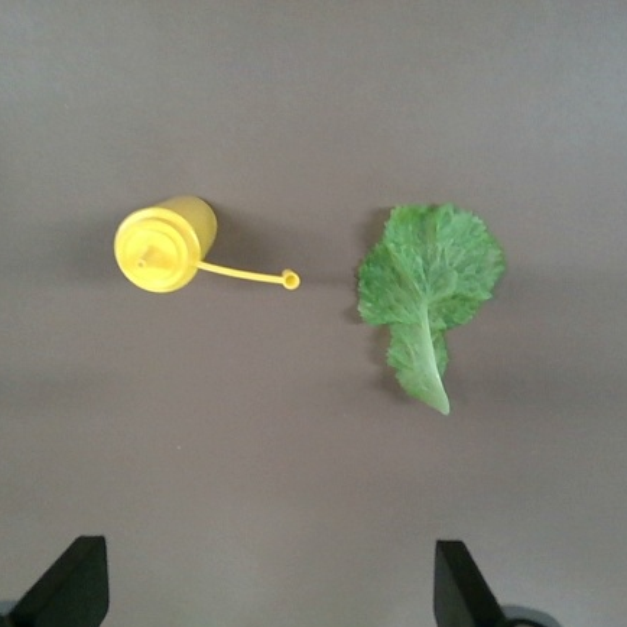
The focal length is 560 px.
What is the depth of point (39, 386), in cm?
48.2
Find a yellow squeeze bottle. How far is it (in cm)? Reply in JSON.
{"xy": [162, 241], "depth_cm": 30.0}
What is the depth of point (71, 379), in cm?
48.2
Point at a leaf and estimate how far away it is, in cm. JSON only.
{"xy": [426, 278], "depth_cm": 45.0}
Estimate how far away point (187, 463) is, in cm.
51.7
